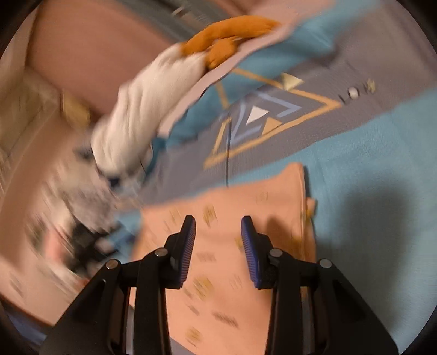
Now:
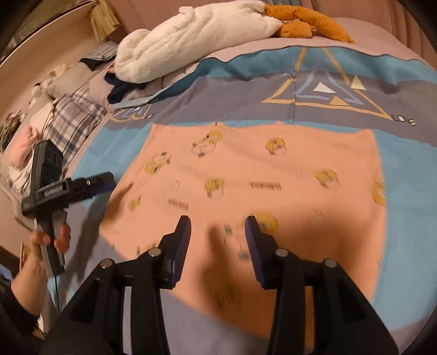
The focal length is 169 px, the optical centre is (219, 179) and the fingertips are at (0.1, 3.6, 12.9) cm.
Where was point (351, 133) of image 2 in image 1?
[277, 175]
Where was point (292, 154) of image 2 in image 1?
[223, 224]
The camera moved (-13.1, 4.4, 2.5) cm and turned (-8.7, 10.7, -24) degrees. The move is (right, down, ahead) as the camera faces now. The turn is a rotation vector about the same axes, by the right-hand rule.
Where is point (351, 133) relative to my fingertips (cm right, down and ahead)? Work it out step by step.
Match in image 1: (277, 175)
Lens distortion: too large to triangulate
Depth by eye ≈ 15.3 cm
Right of the camera ≈ 16.2 cm
Down from the camera ≈ -5.6 cm
From the fingertips = (right, down, depth) − fingertips = (16.2, -5.6, 15.3) − (0.1, 3.6, 12.9) = (16.1, -9.2, 2.4) cm
Between the fingers? no
